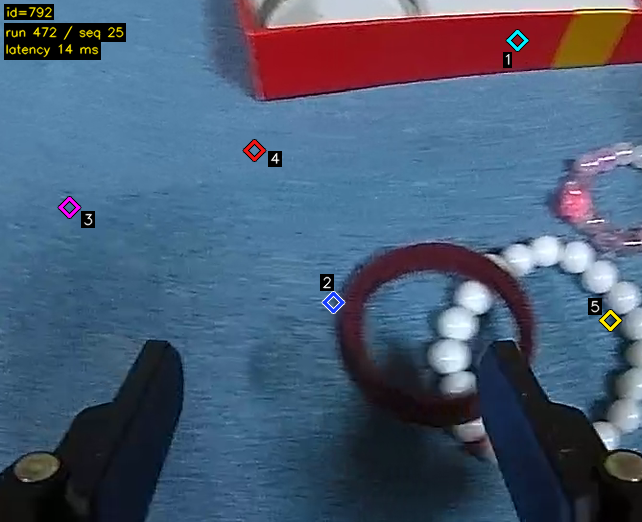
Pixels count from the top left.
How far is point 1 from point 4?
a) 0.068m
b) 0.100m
b
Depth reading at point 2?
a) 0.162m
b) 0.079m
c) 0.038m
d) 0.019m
a
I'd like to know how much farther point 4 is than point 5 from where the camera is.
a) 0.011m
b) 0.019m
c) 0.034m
c
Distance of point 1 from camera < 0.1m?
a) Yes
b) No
b
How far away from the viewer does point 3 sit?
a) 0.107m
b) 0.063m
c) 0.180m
c
